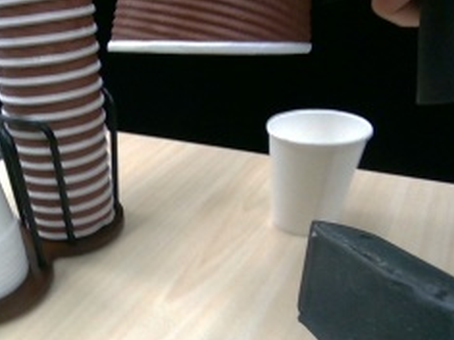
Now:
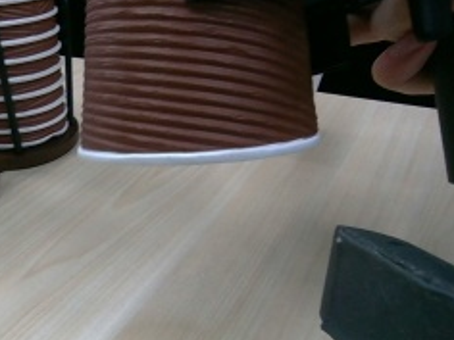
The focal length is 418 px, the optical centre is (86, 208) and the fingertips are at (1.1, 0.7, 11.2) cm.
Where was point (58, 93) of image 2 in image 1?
[106, 186]
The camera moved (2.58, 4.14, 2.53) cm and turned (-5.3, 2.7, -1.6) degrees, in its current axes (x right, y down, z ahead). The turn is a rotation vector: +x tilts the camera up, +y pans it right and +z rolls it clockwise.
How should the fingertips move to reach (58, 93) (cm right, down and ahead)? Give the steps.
Same point in image 1: (106, 186)
Lens distortion: small
Corrected for the turn = (106, 186) rotated by (5.3, -2.7, 1.6) degrees = (88, 147)
Disparity in y = 147 - 93 = 54 px
Pixels from centre = 147 - 208 = -61 px
Depth = (focal length · move down - pixels from centre · move ahead) / disparity = (418 · 4.14 - (-61) · 2.53) / 54 = (1730.52 - (-154.33)) / 54 = 1884.85 / 54 = 34.9 cm
Right of the camera = (x - centre x) · depth / focal length = (58 - 86) · 34.9 / 418 = -2.3 cm
Down from the camera = (y - centre y) · depth / focal length = (93 - 208) · 34.9 / 418 = -9.6 cm
From the fingertips = (right, down, depth) - fingertips = (-2.3, -9.6, 34.9) - (1.1, 0.7, 11.2) = (-3.4, -10.3, 23.7) cm
Between the fingers? no
